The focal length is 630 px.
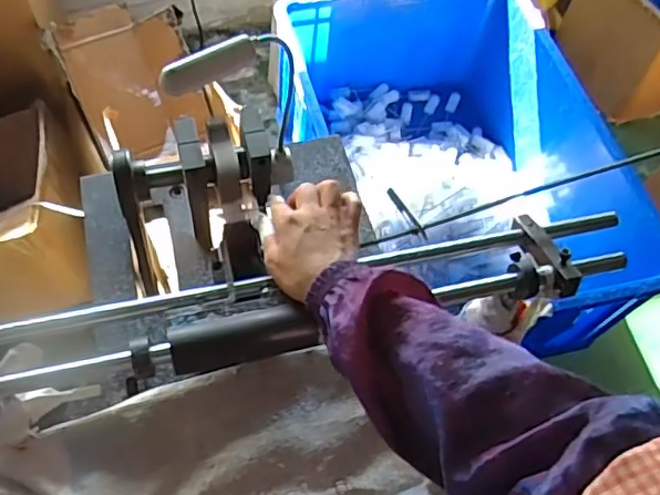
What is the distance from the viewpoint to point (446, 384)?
1.327ft

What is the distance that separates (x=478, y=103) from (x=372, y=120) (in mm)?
200

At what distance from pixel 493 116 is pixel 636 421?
90.5 centimetres

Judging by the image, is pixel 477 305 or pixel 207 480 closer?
pixel 207 480

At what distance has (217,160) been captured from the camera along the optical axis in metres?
0.584

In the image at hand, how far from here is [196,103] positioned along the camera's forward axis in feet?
4.406

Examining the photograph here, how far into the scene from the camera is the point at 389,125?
116.7 centimetres

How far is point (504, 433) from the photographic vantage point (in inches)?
15.14

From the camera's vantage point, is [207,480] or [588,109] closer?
[207,480]

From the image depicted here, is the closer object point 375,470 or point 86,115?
point 375,470

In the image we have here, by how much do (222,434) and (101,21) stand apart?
95.9 cm

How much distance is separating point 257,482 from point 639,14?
1331 mm

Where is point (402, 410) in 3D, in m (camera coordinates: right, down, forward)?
(0.051, 0.116, 0.446)

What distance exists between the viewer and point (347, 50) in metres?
1.134

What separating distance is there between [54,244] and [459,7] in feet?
2.725

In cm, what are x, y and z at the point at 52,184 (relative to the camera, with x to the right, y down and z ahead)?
(-51.0, -11.6, 111.5)

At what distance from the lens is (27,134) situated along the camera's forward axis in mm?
1183

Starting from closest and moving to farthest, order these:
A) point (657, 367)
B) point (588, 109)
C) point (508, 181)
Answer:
1. point (588, 109)
2. point (508, 181)
3. point (657, 367)

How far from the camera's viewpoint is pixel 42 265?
43.46 inches

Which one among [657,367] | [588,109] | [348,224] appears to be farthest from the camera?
[657,367]

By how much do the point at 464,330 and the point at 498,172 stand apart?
73.2 centimetres

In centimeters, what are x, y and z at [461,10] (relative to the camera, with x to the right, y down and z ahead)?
(22.6, -41.2, 112.4)

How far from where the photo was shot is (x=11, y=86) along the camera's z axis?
47.77 inches
